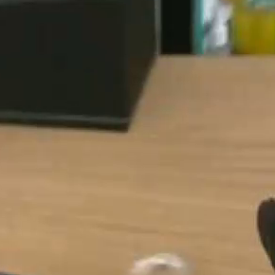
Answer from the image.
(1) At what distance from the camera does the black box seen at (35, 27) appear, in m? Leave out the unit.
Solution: 0.387
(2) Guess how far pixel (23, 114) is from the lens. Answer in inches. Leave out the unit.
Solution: 16.5
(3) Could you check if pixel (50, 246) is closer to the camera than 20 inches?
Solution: yes
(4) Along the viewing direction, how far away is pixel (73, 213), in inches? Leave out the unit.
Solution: 12.5
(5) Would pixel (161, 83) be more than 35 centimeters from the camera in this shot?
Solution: yes
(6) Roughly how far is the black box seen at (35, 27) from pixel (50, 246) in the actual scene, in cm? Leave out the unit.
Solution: 15.5
